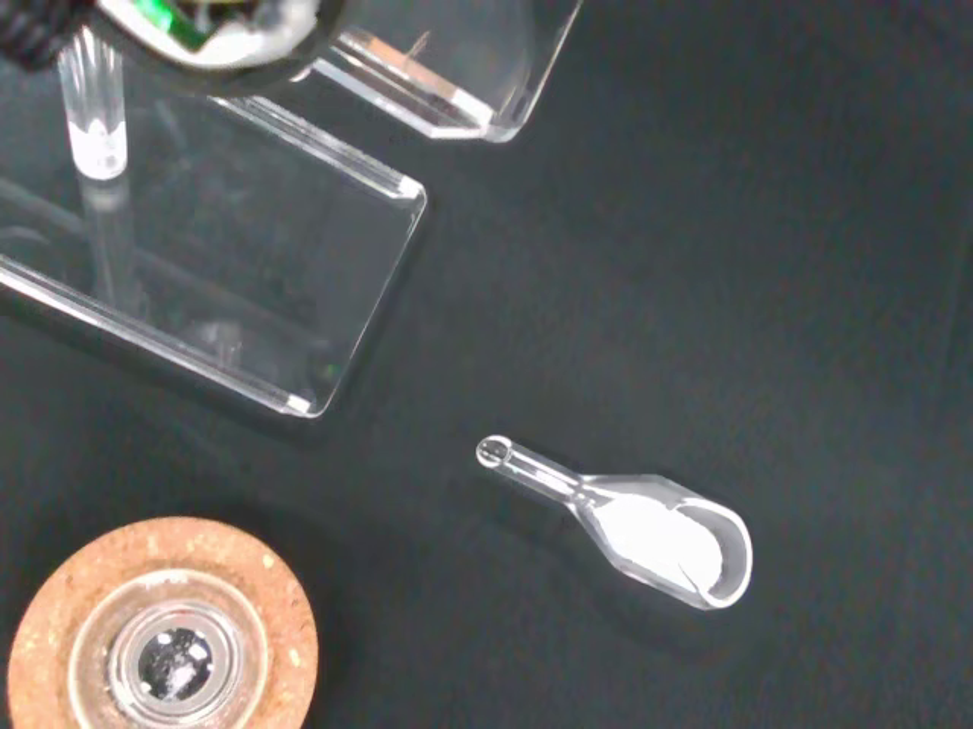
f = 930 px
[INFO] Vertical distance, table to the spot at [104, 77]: 2.4in
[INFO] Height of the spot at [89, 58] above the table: 2.8in
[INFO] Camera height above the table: 11.9in
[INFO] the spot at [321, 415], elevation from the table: 0.0in
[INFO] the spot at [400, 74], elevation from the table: 6.8in
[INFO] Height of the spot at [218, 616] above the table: 1.1in
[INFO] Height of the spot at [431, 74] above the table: 6.9in
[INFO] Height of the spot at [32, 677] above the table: 0.9in
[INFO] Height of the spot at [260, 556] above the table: 1.1in
